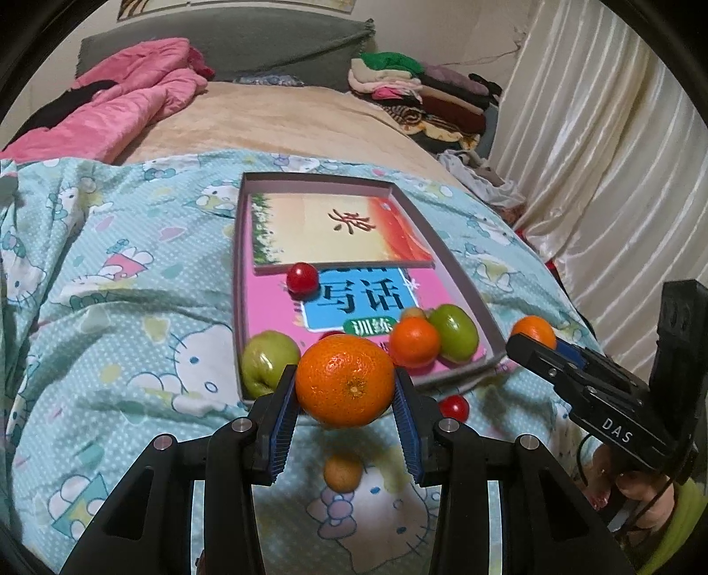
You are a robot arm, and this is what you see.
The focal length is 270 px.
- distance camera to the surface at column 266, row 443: 7.0 cm
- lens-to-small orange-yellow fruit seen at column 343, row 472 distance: 14.7 cm
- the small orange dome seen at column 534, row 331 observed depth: 15.3 cm
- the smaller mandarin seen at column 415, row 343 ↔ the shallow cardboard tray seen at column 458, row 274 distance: 12.9 cm
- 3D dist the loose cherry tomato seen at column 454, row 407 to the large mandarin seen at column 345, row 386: 13.8 cm
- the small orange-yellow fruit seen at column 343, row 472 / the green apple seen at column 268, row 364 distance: 8.3 cm
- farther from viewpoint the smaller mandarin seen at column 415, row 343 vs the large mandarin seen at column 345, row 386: the smaller mandarin
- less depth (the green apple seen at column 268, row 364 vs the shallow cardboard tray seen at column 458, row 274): the green apple
